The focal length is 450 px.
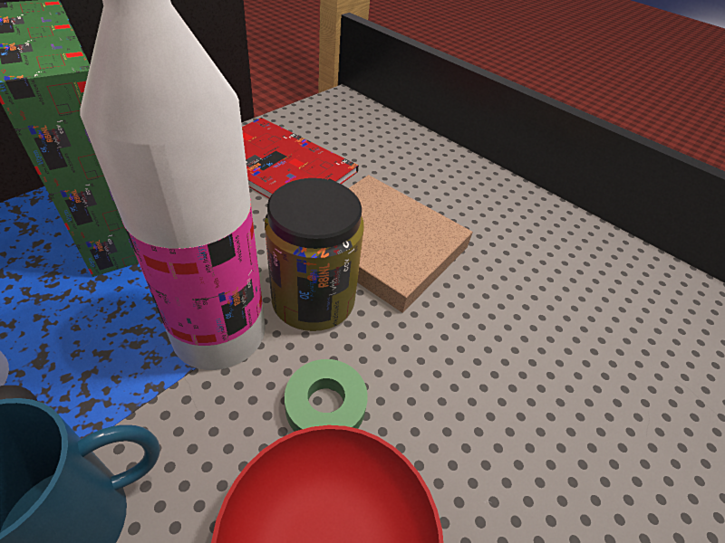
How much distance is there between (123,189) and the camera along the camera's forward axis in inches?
10.38

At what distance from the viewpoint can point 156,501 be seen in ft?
1.086

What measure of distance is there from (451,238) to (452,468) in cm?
25.3

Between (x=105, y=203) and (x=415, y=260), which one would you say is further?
(x=415, y=260)

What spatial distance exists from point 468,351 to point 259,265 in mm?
243

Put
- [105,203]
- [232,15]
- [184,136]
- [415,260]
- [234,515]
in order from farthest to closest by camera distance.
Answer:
[232,15] → [415,260] → [105,203] → [234,515] → [184,136]

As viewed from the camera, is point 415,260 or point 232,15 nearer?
point 415,260

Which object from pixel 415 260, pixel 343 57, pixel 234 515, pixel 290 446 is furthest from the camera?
pixel 343 57

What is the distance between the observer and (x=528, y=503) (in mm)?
354

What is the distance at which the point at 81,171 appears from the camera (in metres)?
0.388

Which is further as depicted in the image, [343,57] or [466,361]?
[343,57]

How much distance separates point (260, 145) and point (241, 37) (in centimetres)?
47.3

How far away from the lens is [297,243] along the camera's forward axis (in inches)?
14.14

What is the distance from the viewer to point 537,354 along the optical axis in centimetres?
45.2

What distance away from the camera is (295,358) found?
0.423m

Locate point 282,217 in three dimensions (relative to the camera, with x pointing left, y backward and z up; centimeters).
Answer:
(6.5, -36.4, 4.4)

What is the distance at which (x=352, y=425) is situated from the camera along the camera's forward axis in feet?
1.195

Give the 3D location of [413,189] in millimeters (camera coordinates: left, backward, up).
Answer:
(-71, -622, 114)

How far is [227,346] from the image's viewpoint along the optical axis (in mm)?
386

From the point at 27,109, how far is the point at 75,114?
31 mm

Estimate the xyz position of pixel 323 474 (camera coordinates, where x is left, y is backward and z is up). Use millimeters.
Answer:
(30, -347, -158)

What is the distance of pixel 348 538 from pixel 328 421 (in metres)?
0.084

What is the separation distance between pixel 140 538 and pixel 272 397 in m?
0.135
